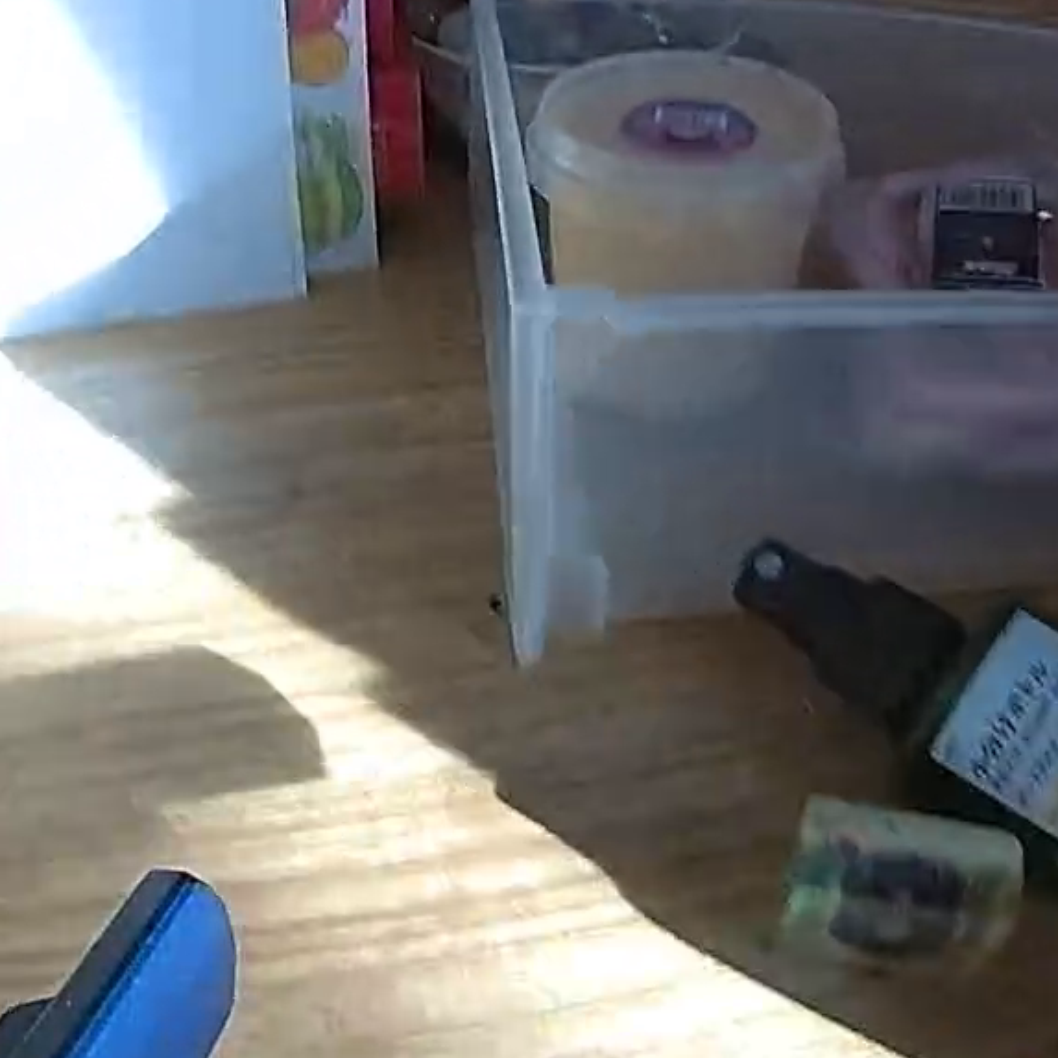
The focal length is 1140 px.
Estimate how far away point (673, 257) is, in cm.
21.8
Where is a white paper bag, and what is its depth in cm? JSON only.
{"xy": [84, 76], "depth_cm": 22.7}
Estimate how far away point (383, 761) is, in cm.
19.1
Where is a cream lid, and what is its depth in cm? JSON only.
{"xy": [684, 152], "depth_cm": 21.9}
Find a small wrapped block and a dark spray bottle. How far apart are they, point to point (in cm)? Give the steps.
Small wrapped block: pixel (898, 881), depth ≈ 16.0 cm
Dark spray bottle: pixel (1023, 721), depth ≈ 16.3 cm
Gap in the image plane ≈ 3.0 cm
Depth gap = 16.3 − 16.0 = 0.3 cm
Distance = √(gap in the image plane² + depth gap²) = √(3.0² + 0.3²) = 3.0 cm
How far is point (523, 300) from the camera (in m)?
0.158
